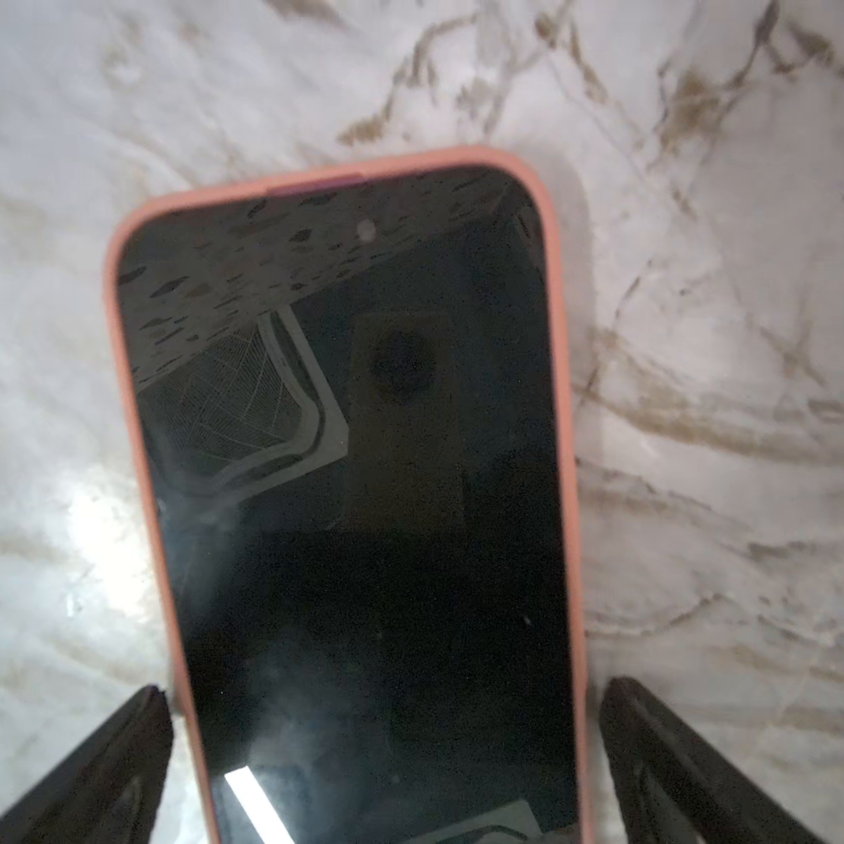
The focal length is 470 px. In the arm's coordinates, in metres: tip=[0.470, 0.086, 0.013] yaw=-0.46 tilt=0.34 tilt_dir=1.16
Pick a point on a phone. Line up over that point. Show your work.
Phone: at (338, 318)
Spot straight below the gripper: (378, 719)
Gap right in the image ≈ -0.006 m
Gap up in the image ≈ 0.072 m
Image right, in the arm's axes = (cos(yaw), sin(yaw)) = (cos(-0.46), sin(-0.46)) = (0.896, -0.444)
Image up, in the arm's axes = (-sin(yaw), cos(yaw)) = (0.444, 0.896)
Move = gap right * image right + gap up * image up = -0.006 * (0.896, -0.444) + 0.072 * (0.444, 0.896) = (0.027, 0.067) m
Target = tip + move = (0.470, 0.086) + (0.027, 0.067) = (0.497, 0.153) m
Distance to move = sqrt(0.027^2 + 0.067^2) = 0.072 m
Lined up before the move (within 0.02 m)? 0.072 >= 0.02, so no
